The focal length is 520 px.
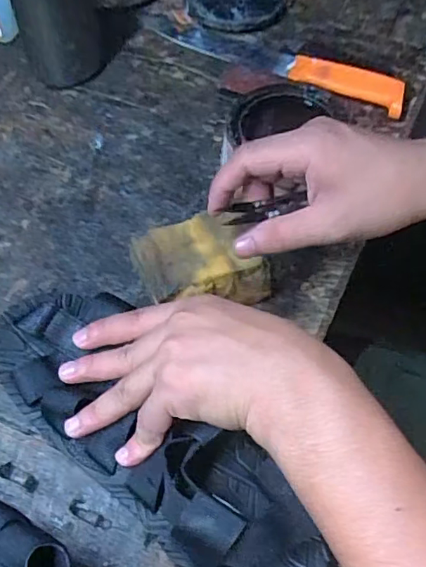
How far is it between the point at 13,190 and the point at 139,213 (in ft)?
0.38

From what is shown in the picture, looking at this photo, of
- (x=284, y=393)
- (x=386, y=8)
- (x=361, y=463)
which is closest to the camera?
(x=361, y=463)

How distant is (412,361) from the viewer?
479mm

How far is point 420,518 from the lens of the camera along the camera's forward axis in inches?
8.89

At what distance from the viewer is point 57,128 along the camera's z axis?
20.24 inches

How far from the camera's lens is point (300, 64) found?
567 millimetres

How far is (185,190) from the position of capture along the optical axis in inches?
19.18

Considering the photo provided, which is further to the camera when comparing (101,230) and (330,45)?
(330,45)

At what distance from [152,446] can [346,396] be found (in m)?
0.12

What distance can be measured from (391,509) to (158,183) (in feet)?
1.14

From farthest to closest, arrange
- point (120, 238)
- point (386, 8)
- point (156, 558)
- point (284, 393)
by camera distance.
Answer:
point (386, 8) → point (120, 238) → point (156, 558) → point (284, 393)

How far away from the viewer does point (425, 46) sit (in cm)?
61.9

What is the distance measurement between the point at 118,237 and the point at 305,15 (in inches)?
13.30

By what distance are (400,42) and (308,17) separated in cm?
9.8

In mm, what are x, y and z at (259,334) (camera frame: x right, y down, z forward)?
(24, 30, 292)

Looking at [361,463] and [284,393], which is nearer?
[361,463]

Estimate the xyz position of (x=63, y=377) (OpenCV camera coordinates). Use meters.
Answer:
(-0.100, 0.063, 0.334)

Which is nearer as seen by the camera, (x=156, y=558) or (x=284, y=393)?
(x=284, y=393)

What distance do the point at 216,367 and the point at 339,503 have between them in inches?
3.60

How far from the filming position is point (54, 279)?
42.6 cm

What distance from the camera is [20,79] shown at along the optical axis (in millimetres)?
544

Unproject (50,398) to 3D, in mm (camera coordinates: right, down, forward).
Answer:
(-108, 76, 329)

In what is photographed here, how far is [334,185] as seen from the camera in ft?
1.10
